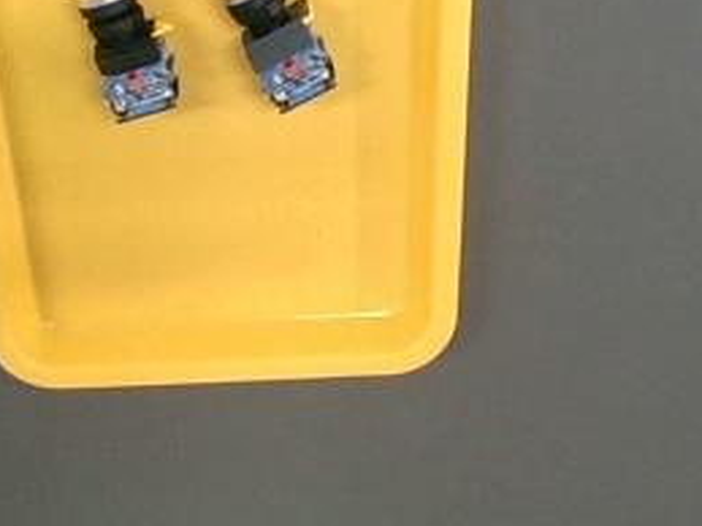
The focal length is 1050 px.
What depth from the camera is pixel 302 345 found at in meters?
0.610

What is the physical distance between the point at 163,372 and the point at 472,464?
214mm

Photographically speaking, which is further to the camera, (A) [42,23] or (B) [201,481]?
(B) [201,481]

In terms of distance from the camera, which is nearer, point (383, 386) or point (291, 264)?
point (291, 264)

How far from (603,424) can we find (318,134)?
0.269 m

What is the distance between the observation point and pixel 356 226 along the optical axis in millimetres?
595

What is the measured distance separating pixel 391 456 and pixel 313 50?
281mm

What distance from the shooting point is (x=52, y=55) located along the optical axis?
533 millimetres

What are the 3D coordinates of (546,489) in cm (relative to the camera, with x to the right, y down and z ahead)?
(12.7, 14.9, 69.7)

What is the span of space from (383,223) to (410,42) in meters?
0.104

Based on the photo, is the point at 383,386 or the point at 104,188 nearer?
the point at 104,188

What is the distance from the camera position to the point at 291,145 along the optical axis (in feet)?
1.868

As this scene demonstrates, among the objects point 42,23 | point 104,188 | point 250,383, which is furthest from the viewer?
point 250,383

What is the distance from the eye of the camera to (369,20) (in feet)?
1.778

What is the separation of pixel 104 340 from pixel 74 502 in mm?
135

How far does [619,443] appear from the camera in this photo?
0.684m

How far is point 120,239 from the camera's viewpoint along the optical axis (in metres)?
0.586

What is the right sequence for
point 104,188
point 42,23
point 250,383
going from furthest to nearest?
point 250,383, point 104,188, point 42,23

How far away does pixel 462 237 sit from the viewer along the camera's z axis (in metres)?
0.605

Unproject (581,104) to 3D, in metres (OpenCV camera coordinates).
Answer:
(0.122, -0.084, 0.574)

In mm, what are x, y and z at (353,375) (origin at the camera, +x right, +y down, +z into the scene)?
(1, 66, 614)

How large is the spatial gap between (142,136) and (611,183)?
260mm

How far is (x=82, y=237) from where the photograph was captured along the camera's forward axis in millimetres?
582
